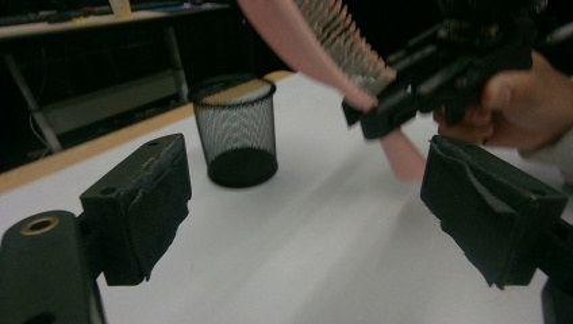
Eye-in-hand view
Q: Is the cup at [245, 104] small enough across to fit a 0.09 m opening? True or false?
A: True
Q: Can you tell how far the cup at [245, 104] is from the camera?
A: 26.4 cm
